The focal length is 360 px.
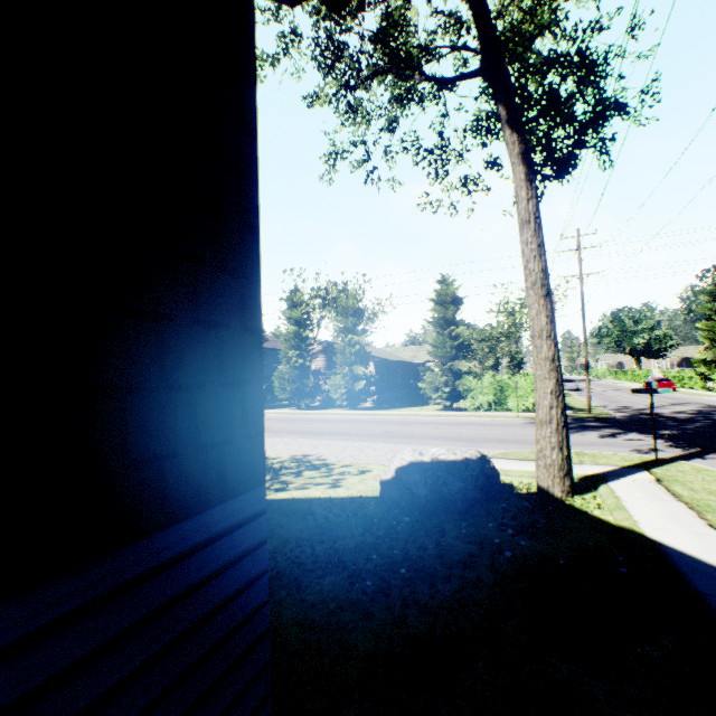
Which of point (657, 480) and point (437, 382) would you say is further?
point (437, 382)

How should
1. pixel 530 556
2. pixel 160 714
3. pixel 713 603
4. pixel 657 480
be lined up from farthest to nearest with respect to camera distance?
pixel 657 480, pixel 530 556, pixel 713 603, pixel 160 714

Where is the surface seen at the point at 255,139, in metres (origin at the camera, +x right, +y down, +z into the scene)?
(-0.61, -1.30, 2.13)

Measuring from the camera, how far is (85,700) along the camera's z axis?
1.18 m

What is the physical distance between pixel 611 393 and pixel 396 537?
4399cm

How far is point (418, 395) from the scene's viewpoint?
138 feet

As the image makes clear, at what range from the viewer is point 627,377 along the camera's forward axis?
6556cm

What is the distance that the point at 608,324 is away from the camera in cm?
6669

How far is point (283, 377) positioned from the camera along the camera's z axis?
33.8m

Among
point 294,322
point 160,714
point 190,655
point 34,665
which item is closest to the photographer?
point 34,665

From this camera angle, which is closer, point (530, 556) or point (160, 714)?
point (160, 714)

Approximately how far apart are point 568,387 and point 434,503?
45789 millimetres

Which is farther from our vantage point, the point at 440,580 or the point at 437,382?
the point at 437,382

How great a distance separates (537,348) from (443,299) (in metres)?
19.9

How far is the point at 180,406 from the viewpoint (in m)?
1.57

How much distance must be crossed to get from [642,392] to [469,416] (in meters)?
12.9

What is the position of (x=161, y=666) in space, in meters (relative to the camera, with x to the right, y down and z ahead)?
(-0.78, 1.23, 1.43)

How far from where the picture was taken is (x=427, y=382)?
27.6 metres

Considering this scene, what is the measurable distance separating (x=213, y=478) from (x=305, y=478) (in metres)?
9.81

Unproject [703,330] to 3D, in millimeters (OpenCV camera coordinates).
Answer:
(36695, -2914, 38062)

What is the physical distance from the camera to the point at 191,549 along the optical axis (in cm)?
158

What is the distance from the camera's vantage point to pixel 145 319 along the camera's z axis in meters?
1.44

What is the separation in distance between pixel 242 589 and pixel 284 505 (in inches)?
293
